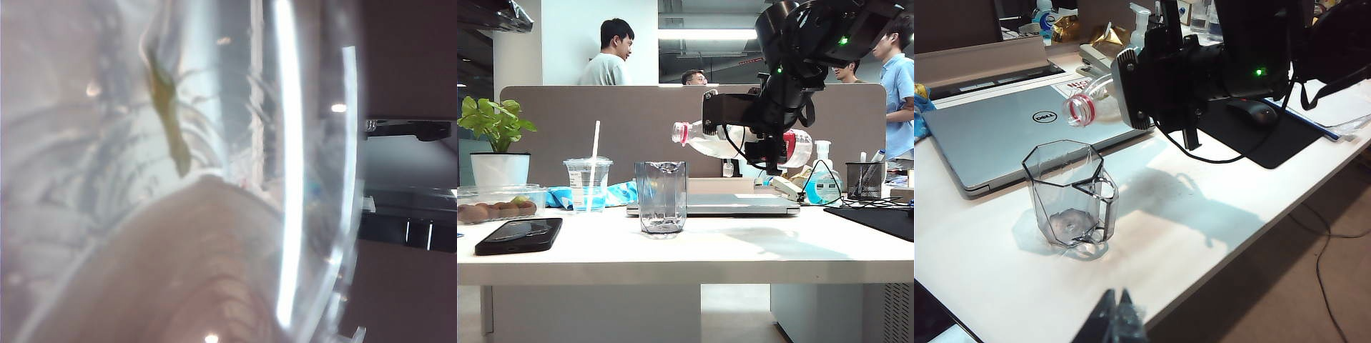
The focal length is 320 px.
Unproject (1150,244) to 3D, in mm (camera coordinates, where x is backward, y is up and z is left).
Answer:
(-392, -87, -2)

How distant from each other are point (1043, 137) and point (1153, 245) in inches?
9.86

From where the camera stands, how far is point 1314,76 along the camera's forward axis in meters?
0.292

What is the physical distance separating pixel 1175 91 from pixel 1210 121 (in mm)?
309

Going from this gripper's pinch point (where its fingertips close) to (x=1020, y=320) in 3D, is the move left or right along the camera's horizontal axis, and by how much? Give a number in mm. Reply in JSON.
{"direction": "left", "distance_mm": 111}

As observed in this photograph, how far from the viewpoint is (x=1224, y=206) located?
453mm

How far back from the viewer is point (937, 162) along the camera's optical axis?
1.549 feet

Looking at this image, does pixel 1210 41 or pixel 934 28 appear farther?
pixel 1210 41

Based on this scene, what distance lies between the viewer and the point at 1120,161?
0.513 metres

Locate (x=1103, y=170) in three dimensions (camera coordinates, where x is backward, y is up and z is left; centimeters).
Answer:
(-34.0, 0.2, 4.7)

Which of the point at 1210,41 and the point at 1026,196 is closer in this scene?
the point at 1026,196

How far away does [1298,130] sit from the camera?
632 mm

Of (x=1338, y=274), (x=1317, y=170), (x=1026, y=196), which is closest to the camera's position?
(x=1026, y=196)

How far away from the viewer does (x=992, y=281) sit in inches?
13.22

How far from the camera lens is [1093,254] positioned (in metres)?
0.372

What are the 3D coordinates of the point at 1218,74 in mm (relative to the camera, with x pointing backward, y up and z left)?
(-322, 97, -69)

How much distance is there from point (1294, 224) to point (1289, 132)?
974mm

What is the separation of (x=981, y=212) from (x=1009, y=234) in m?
0.055

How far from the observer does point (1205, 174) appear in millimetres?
506

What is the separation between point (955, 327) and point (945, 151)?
0.262 m

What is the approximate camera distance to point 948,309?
30.9 cm

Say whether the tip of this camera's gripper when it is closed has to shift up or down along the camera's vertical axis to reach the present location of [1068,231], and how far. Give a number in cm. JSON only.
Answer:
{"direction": "down", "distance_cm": 2.8}

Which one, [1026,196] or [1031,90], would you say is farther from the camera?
[1031,90]

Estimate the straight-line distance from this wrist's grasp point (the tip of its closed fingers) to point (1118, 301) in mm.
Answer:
257

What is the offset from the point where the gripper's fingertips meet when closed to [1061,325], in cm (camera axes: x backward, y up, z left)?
(-21.3, -10.6, 7.3)

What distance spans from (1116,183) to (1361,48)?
0.324 meters

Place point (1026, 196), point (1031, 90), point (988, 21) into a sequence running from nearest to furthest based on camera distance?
point (1026, 196), point (1031, 90), point (988, 21)
